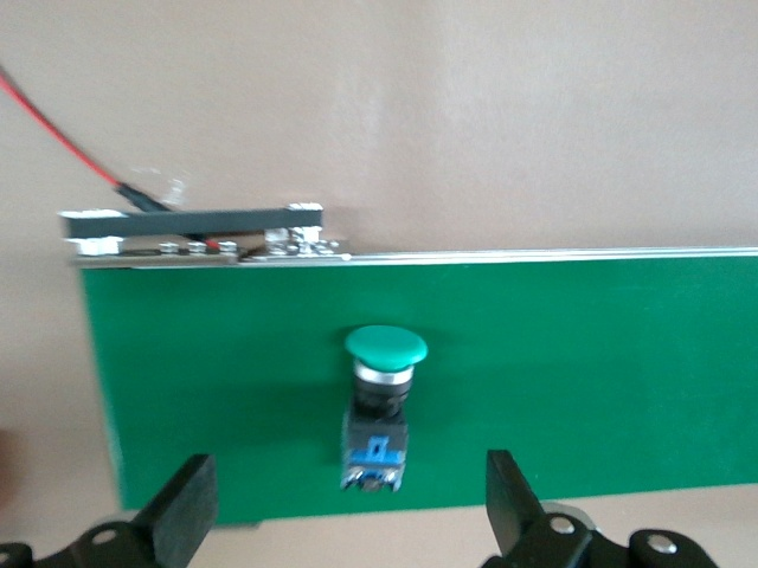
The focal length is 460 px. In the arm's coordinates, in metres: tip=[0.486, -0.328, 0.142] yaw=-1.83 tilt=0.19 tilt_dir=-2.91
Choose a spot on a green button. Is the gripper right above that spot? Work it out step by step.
Green button: at (385, 348)
Where the gripper would land: (348, 369)
Error right in the image ≈ 0.018 m
Error up in the image ≈ 0.016 m
Image right, in the arm's axes = (cos(yaw), sin(yaw)) = (cos(-1.83), sin(-1.83)) = (-0.256, -0.967)
Image up, in the arm's axes = (-sin(yaw), cos(yaw)) = (0.967, -0.256)
Move = error right · image right + error up · image up = 0.018 · (-0.256, -0.967) + 0.016 · (0.967, -0.256) = (0.011, -0.022) m
Target = tip + move = (0.486, -0.328) + (0.011, -0.022) = (0.497, -0.350) m
Distance to move = √(0.011² + (-0.022)²) = 0.025 m
Lined up (within 0.02 m)? 0.025 ≥ 0.02, so no
